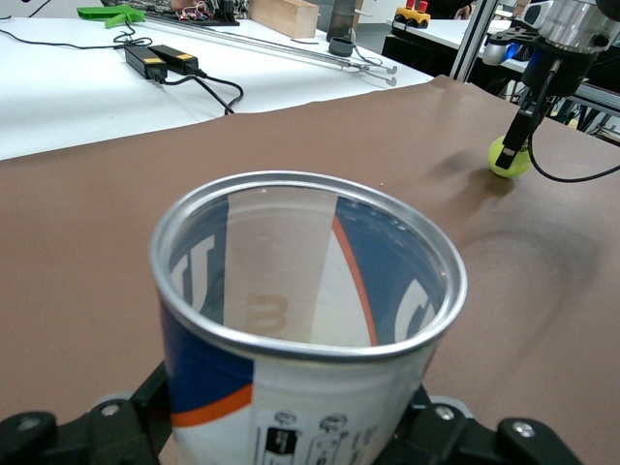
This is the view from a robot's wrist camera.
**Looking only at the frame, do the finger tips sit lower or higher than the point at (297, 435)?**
higher

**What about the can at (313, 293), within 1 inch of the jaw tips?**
no

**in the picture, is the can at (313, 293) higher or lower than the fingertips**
higher

